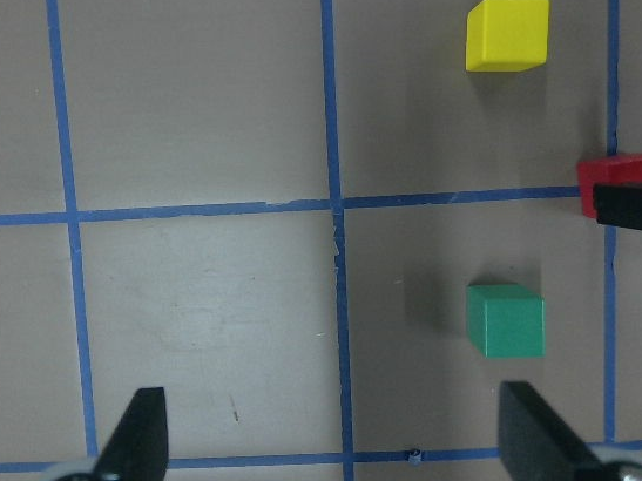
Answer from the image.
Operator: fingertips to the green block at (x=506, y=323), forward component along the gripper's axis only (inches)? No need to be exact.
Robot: Approximately 11 in
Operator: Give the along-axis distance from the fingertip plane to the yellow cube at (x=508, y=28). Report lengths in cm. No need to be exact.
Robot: Approximately 28 cm
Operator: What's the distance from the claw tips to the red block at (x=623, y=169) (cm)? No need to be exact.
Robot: Approximately 38 cm
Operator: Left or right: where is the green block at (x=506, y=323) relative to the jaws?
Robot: Right
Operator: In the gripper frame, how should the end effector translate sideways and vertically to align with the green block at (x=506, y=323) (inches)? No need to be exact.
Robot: Right by 6 in / down by 3 in
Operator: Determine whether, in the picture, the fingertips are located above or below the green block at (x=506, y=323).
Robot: Below
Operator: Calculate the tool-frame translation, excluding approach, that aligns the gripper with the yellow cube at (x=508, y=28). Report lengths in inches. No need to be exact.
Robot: Right by 6 in / up by 6 in
